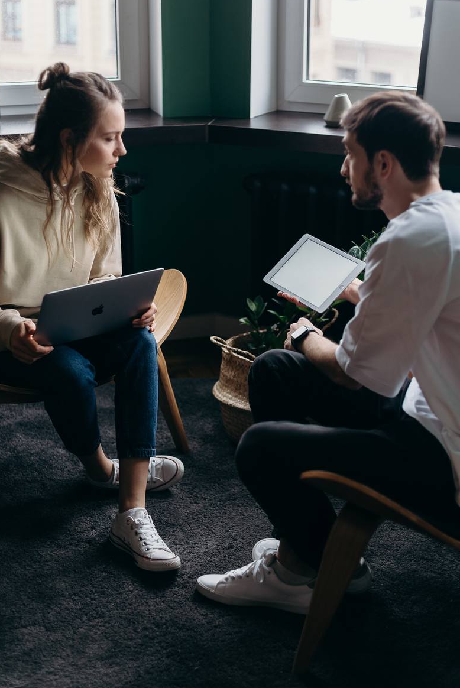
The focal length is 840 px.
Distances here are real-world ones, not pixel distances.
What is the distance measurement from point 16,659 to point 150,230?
5.66ft

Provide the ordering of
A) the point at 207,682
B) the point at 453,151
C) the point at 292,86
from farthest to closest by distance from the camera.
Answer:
the point at 292,86 > the point at 453,151 > the point at 207,682

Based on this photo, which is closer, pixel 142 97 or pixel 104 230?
pixel 104 230

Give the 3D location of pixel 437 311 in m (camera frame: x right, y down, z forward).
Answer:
(0.33, -0.05, 1.32)

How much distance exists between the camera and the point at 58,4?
276cm

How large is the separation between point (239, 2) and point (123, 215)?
79 centimetres

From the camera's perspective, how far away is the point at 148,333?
1.99 m

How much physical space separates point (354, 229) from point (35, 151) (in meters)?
1.14

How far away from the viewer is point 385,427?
146 cm

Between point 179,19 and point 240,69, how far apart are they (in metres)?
0.26

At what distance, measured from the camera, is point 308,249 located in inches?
74.8

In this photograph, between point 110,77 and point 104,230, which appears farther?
point 110,77

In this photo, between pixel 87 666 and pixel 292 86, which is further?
pixel 292 86

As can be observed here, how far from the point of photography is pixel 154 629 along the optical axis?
65.5 inches

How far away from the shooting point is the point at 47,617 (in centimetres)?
169

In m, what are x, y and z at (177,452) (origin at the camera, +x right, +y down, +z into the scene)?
(-0.15, 0.31, 2.35)

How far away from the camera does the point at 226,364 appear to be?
2371 millimetres

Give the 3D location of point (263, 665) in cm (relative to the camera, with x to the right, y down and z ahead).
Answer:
(6, 60, 157)

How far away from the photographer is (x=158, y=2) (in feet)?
8.98

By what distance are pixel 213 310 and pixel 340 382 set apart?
5.51 feet

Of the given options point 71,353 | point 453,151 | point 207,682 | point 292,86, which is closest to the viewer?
point 207,682

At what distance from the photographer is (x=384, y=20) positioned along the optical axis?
2665mm

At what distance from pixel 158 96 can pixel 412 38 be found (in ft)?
2.82
